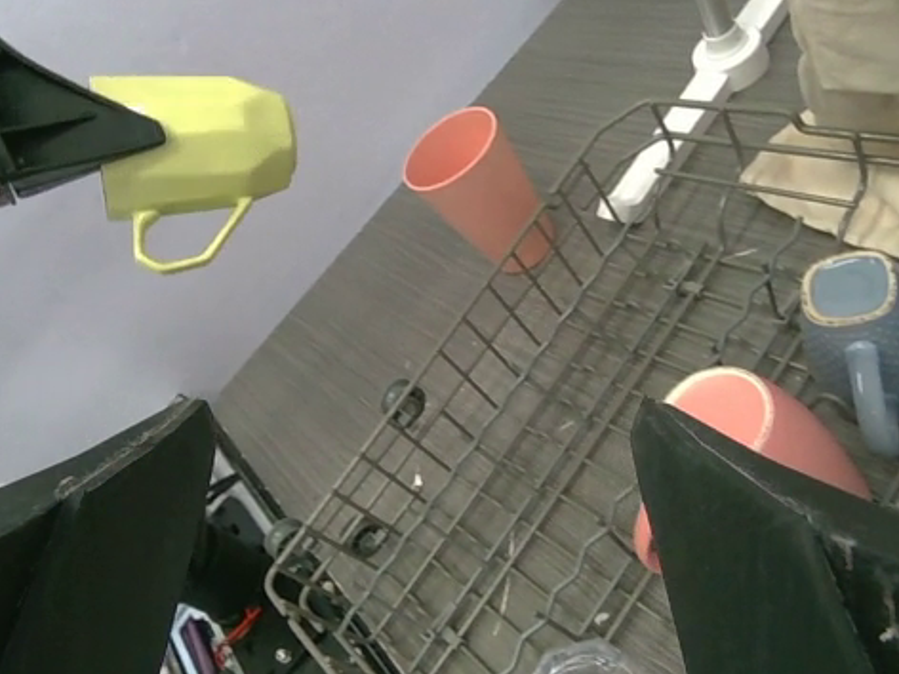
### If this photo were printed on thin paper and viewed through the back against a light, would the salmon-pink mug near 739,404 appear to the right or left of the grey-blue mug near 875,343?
Right

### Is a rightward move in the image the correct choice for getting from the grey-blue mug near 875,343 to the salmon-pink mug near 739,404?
No

